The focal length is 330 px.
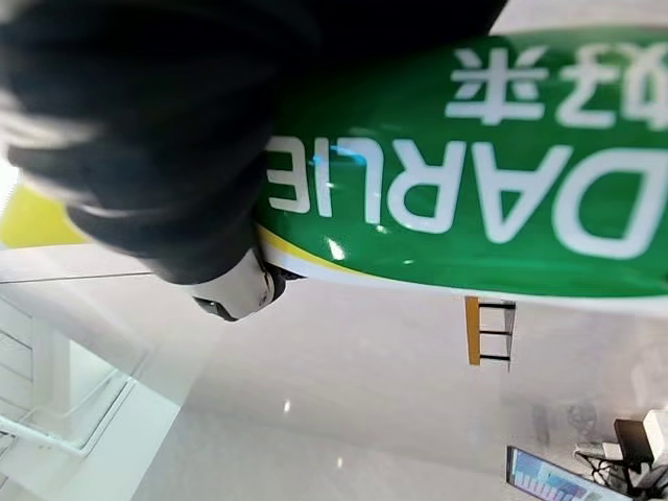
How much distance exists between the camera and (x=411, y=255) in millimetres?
96

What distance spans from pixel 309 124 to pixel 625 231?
0.08 metres

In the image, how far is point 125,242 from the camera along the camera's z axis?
0.257 ft

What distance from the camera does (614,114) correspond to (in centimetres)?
7.6

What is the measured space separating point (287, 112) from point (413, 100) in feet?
0.12

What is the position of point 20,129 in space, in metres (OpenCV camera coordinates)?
(-0.054, -0.025, 0.061)

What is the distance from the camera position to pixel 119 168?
65mm

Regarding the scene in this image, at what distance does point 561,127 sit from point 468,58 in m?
0.03

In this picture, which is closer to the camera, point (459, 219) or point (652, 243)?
point (652, 243)

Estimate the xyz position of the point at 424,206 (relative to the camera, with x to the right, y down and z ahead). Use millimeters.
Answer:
(31, -17, 95)

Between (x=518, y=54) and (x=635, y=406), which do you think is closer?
(x=518, y=54)

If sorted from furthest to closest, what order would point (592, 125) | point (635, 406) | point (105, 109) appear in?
point (635, 406) → point (592, 125) → point (105, 109)

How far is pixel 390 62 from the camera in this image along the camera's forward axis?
0.261ft

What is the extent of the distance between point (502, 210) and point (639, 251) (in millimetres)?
28

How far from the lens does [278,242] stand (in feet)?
0.31

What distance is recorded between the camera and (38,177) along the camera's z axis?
0.223 feet

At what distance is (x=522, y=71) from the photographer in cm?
8.2

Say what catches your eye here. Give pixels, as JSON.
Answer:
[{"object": "tube", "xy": [471, 198]}]
